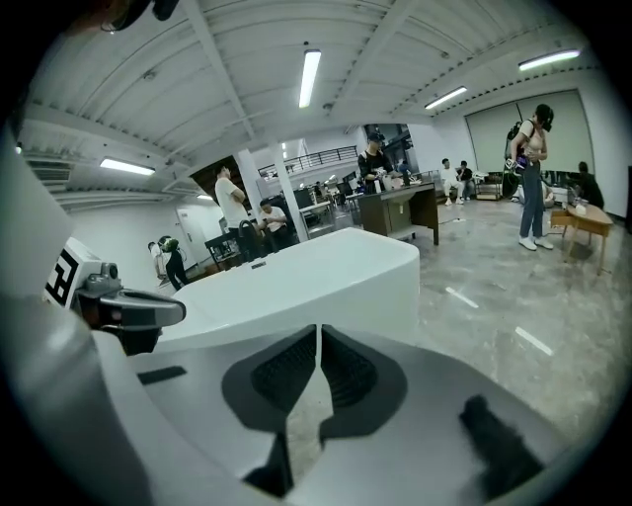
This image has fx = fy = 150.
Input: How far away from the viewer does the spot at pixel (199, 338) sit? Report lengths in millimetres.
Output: Approximately 382 mm
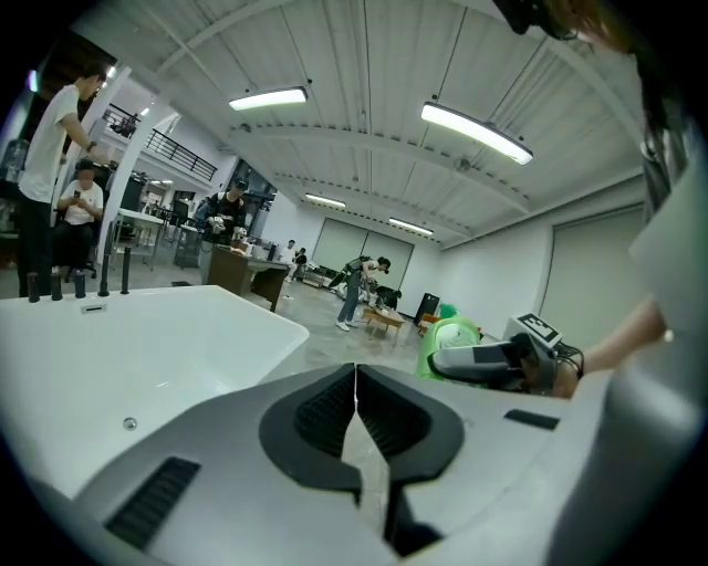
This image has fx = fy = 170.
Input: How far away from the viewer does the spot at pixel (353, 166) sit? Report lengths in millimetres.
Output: Approximately 2990 mm
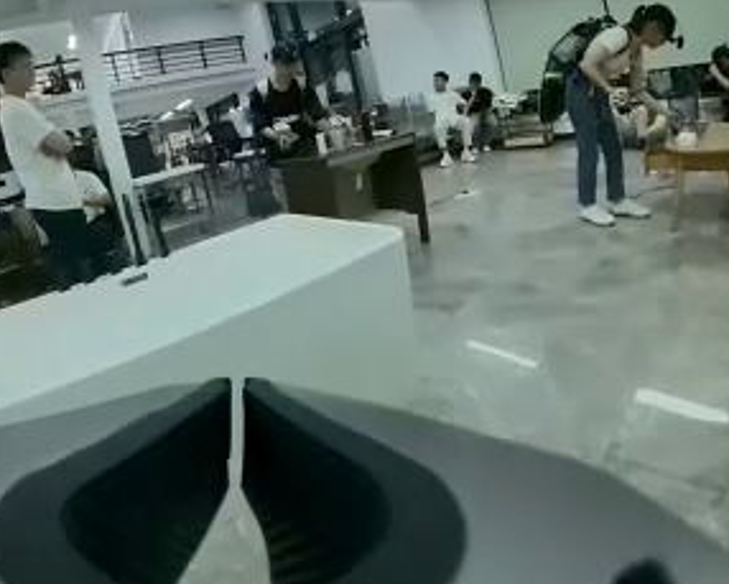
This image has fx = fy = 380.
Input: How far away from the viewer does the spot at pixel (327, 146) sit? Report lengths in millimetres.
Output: Approximately 2031 mm
